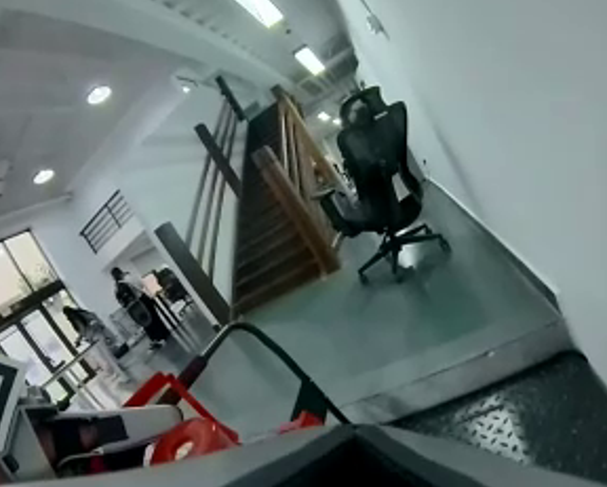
> Which is nearer to us in this shot, point (454,138) or point (357,32)?
point (454,138)
> Point (561,410) or point (241,391), which one's closer?
point (561,410)
> For this image, determine the depth of point (127,332). Roughly is fine.
8.4 meters
> Would you say point (338,277) or point (405,323) is farther from the camera?
point (338,277)
> how far apart point (561,410) and point (241,391)
Roughly is fine.
1.8 meters
